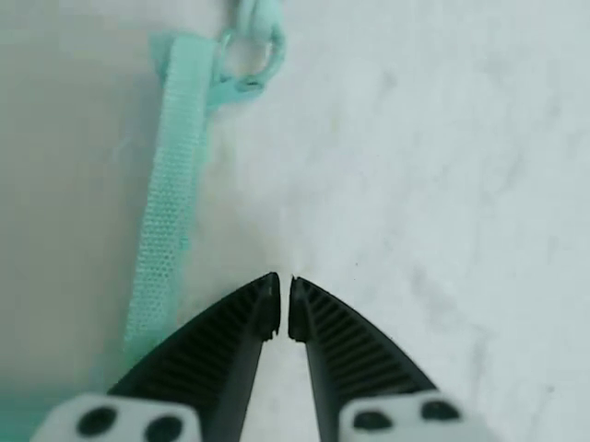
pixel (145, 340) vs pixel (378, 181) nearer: pixel (145, 340)
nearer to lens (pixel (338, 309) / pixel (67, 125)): pixel (338, 309)
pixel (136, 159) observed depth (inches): 5.6
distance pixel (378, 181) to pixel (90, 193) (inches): 4.0
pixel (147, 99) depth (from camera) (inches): 5.6
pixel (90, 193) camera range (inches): 5.6
